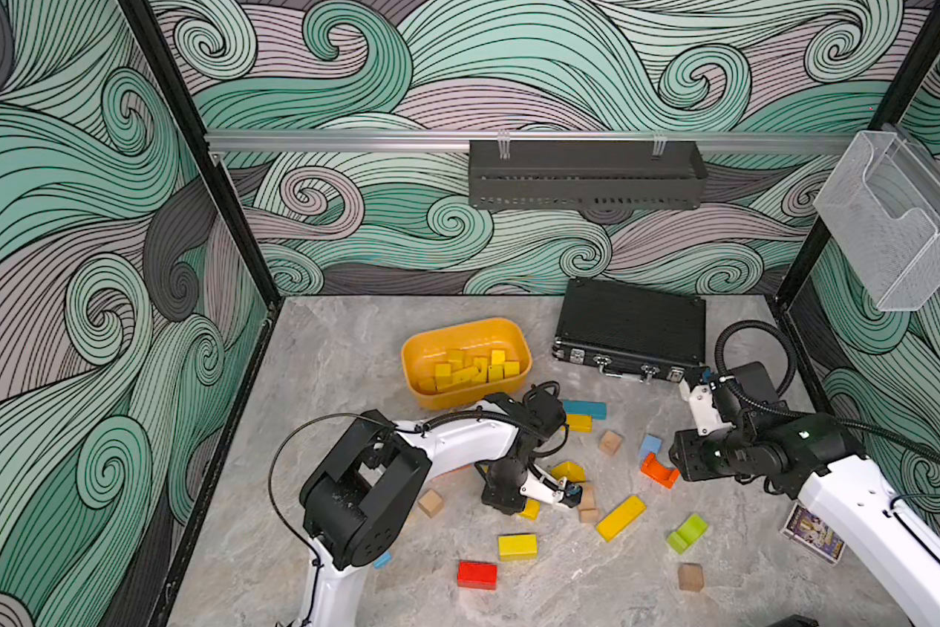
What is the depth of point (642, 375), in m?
1.063
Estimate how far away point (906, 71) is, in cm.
87.2
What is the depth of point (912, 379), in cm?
90.7
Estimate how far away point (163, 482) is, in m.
0.891
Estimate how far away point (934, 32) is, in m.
0.821
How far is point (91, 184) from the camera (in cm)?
73.5
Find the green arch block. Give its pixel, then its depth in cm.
(685, 536), 86.7 cm
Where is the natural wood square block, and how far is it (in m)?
(609, 442), 0.973 m
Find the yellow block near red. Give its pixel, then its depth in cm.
(509, 547), 84.8 cm
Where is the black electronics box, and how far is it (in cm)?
(595, 317), 115.3 cm
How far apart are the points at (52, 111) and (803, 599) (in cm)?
123.6
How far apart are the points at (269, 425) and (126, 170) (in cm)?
48.2
